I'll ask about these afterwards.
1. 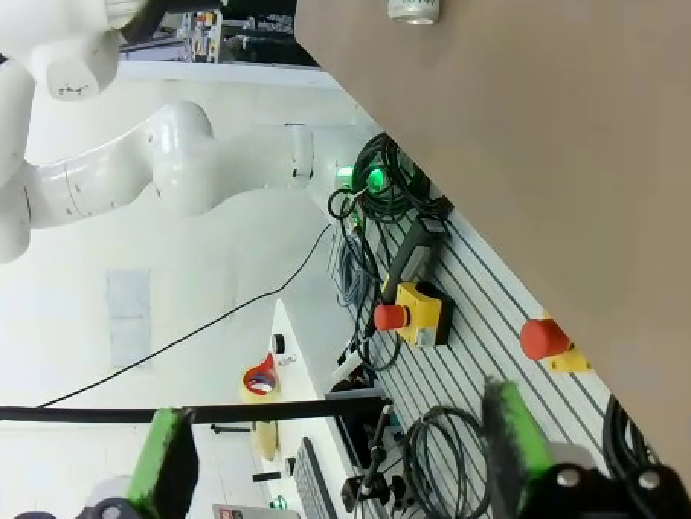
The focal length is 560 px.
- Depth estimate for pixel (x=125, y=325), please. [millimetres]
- ~1404 millimetres
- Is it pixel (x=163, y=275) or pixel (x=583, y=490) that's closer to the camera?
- pixel (x=583, y=490)
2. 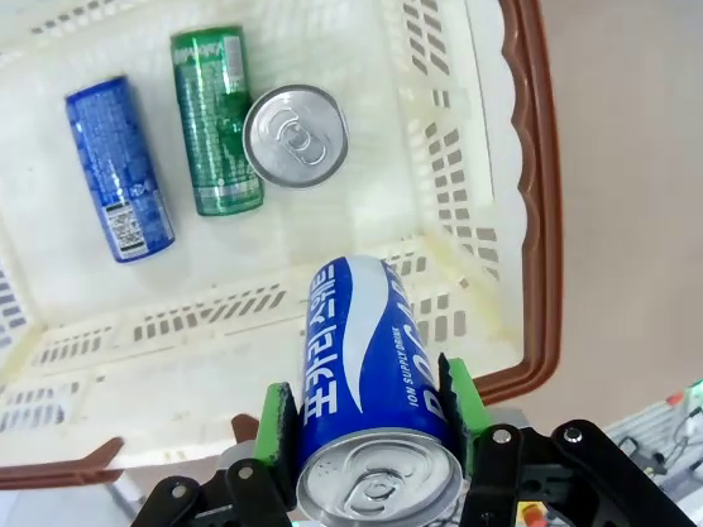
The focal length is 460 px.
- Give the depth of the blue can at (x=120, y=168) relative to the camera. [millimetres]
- ~282 millimetres
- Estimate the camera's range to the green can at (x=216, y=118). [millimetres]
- ~281 millimetres
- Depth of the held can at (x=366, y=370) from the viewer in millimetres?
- ~131 millimetres
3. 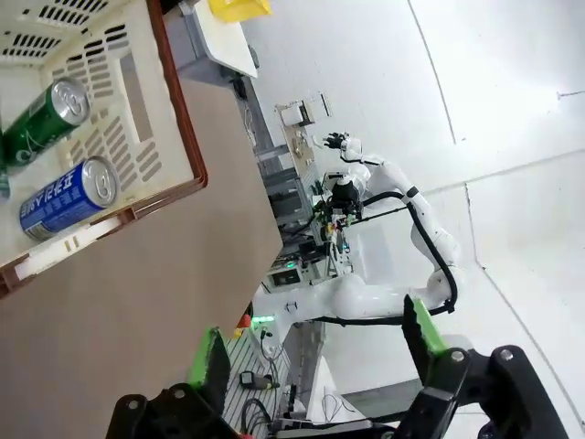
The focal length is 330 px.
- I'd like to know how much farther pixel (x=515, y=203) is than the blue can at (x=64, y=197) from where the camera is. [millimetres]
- ~3184 millimetres
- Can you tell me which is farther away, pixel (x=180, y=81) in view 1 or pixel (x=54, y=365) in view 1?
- pixel (x=54, y=365) in view 1
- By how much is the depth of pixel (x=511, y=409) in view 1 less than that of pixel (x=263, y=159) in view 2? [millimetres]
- 93 millimetres
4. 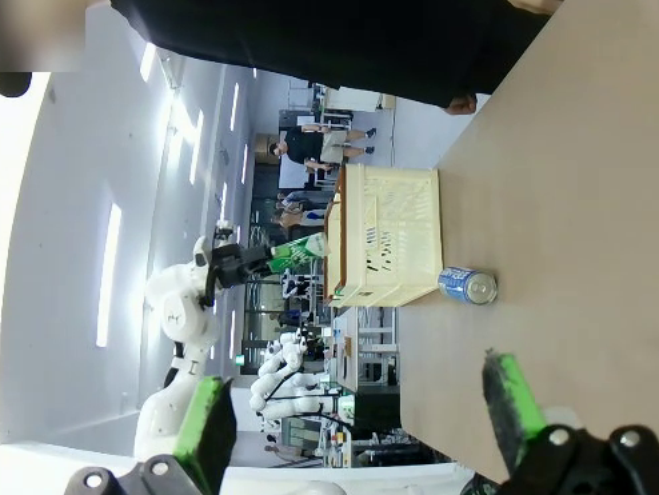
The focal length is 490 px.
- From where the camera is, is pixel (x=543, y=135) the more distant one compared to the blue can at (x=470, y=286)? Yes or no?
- no
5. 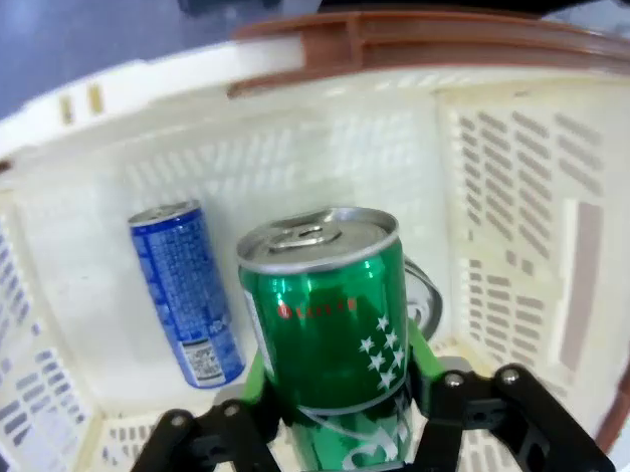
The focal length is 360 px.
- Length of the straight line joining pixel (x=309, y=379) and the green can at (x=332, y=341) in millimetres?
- ~15 millimetres
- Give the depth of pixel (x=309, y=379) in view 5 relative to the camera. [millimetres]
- ~102 millimetres
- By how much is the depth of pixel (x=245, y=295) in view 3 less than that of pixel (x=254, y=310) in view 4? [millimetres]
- 3816 millimetres
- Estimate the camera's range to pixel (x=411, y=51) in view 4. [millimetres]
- ~629 millimetres
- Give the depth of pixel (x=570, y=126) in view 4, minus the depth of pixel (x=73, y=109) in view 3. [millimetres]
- 229 millimetres
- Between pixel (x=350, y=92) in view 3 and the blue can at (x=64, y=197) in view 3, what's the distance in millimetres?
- ~3534 millimetres
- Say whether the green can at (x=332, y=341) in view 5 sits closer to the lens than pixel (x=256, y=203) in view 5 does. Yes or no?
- yes
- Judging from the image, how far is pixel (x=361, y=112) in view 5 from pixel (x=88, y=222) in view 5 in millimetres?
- ~224 millimetres
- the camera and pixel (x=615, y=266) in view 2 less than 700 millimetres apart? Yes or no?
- yes
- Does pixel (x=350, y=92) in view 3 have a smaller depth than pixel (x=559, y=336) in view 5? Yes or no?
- no
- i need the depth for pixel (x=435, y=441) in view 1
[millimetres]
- ~836 millimetres
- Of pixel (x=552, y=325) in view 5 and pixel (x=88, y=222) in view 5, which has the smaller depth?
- pixel (x=552, y=325) in view 5
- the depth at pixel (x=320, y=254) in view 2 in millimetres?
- ~377 millimetres
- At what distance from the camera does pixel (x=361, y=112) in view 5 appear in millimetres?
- ~257 millimetres
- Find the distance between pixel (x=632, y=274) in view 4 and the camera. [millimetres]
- ~354 millimetres
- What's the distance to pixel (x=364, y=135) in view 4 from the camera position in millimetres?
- ~4695 millimetres
